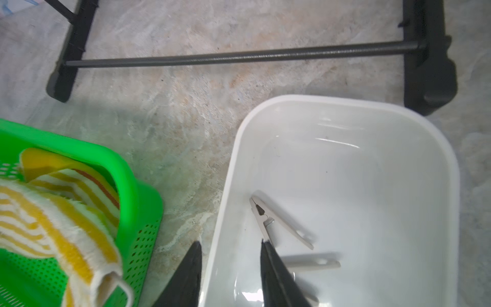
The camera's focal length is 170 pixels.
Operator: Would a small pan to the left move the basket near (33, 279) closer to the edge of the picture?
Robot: no
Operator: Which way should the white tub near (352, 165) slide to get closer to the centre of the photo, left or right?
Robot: left
